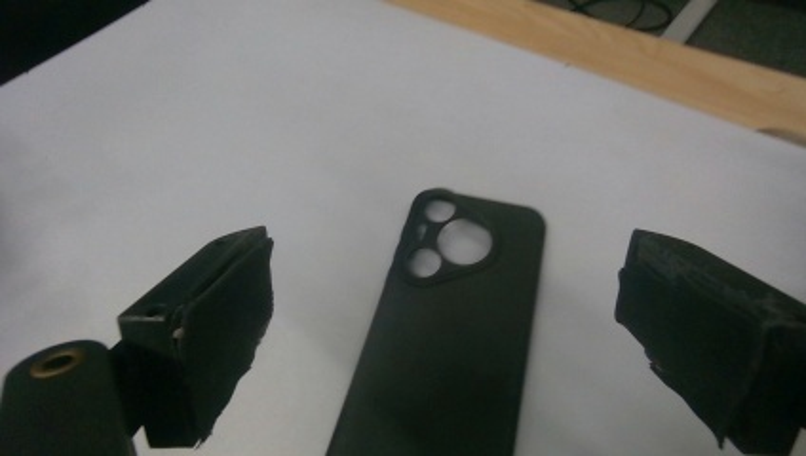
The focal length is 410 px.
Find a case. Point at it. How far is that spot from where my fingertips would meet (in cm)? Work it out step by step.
Where the fingertips would meet: at (434, 251), depth ≈ 11.2 cm
Case: at (457, 323), depth ≈ 20.1 cm
Ahead = object depth - fingertip depth = 20.1 - 11.2 = 8.9 cm
Right of the fingertips ≈ 1.8 cm
Down from the fingertips ≈ 4.1 cm
Total distance = √(ahead² + right² + down²) = √(8.9² + 1.8² + 4.1²) = 10.0 cm
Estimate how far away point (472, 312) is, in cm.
20.4
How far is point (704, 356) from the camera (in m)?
0.069
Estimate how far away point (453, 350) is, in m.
0.195
